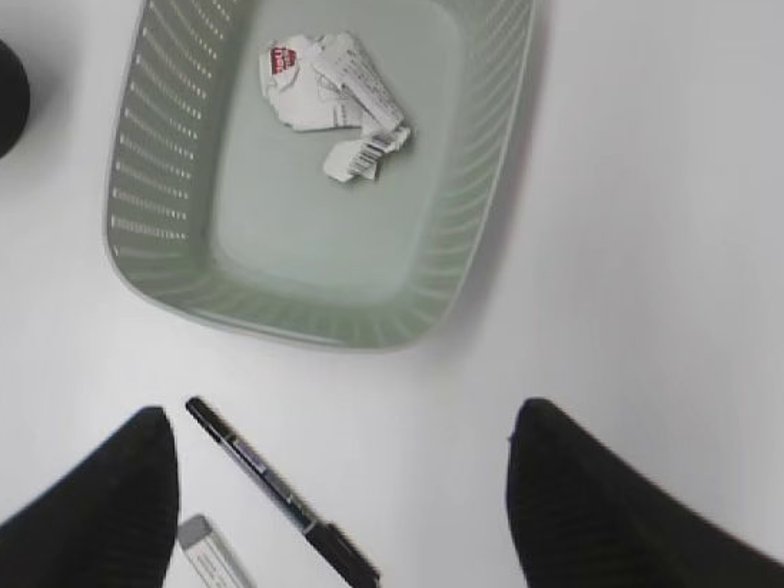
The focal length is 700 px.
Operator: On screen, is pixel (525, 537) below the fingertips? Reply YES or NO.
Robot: YES.
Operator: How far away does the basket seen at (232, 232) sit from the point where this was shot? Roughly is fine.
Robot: 14 inches.
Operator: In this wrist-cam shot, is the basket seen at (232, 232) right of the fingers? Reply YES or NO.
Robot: NO.
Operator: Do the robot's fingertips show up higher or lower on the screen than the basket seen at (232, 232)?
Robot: Lower.
